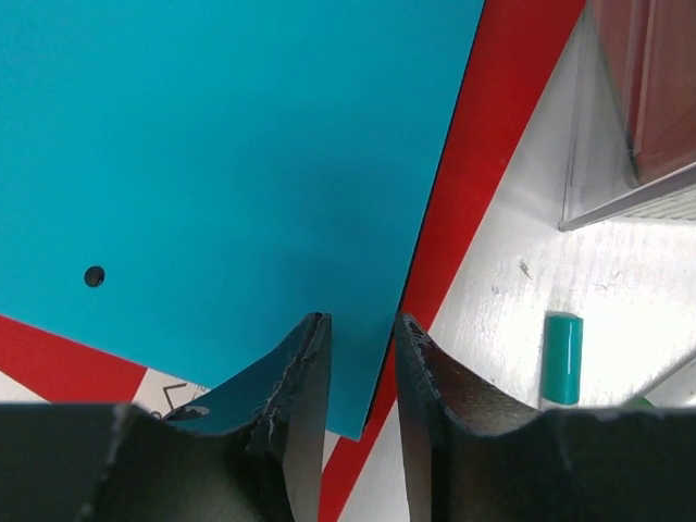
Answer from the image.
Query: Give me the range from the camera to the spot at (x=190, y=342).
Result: Roughly 16.6 cm
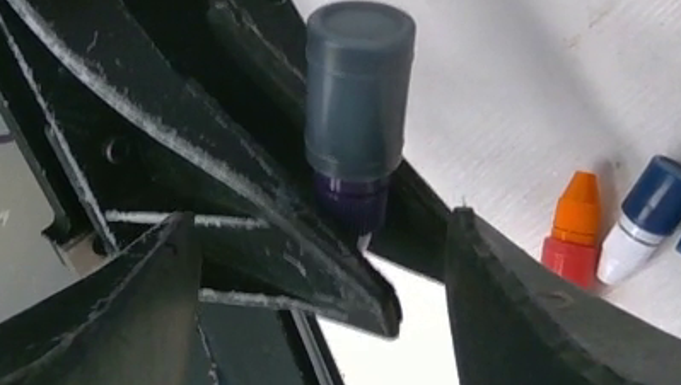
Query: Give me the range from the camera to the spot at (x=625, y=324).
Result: Roughly 9.0 cm
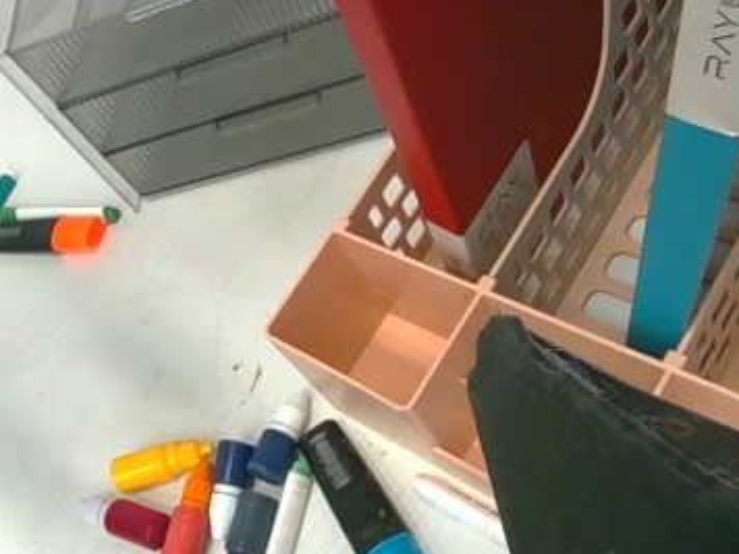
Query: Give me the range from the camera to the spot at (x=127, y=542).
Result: Roughly 48.5 cm
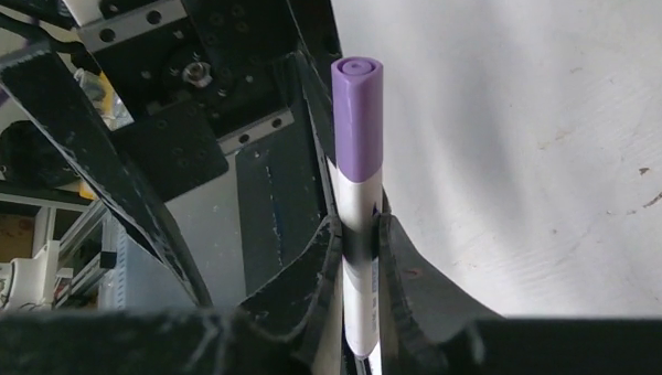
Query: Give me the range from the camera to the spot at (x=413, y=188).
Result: Roughly 37.2 cm
